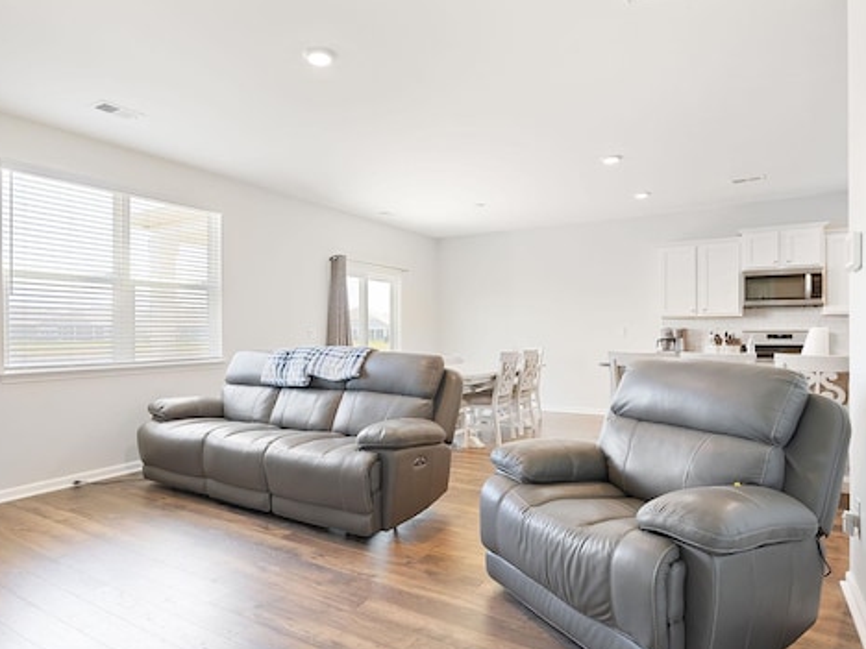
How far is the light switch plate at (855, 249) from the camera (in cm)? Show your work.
Endpoints: (854, 231), (854, 272)
True span ≈ 16.6 cm
Span in pixels = 272 − 231 = 41 px
Focal length ≈ 550 px
Distance from the camera = focal length × true span / span in pixels = 550 × 16.6 / 41 = 222.7 cm
